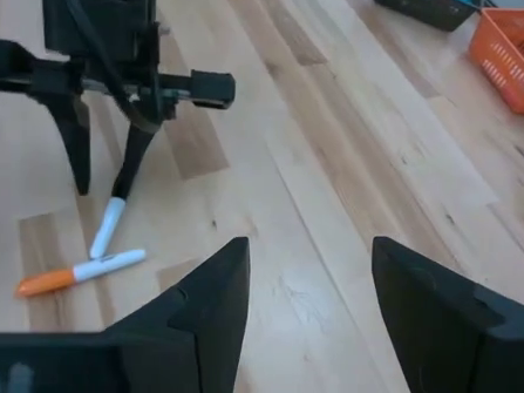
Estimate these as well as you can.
The orange-capped marker at (x=58, y=279) — how far ahead of the fingertips along the approach axis, in centimeters? Roughly is fine. Just the number. -> 13
in gripper frame, up/down to the orange-capped marker at (x=58, y=279), in centimeters? Roughly is fine. Just the number. Count down as positive. -> 10
which way to nudge the arm for the orange-capped marker at (x=58, y=279), left or right -> left
